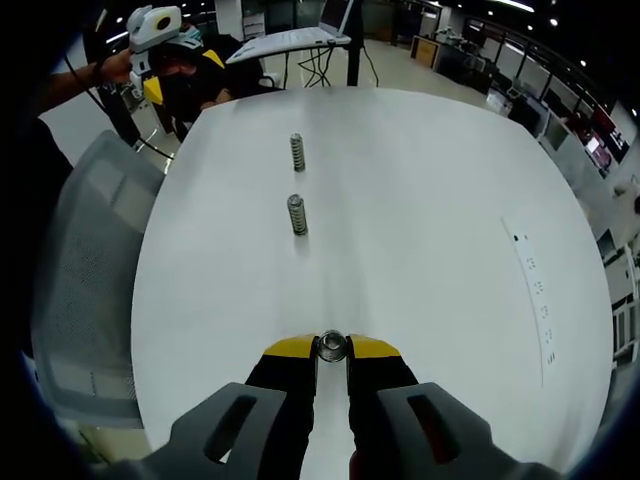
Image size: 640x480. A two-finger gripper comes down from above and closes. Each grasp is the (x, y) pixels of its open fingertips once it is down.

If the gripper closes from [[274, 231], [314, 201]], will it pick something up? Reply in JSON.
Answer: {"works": true}

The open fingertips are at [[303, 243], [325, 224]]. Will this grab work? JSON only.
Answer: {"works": false, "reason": "misses"}

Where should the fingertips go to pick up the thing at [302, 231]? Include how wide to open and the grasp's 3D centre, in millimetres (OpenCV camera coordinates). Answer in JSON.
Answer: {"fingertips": [[281, 222], [315, 215]], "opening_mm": 36, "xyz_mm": [-31, -26, 215]}

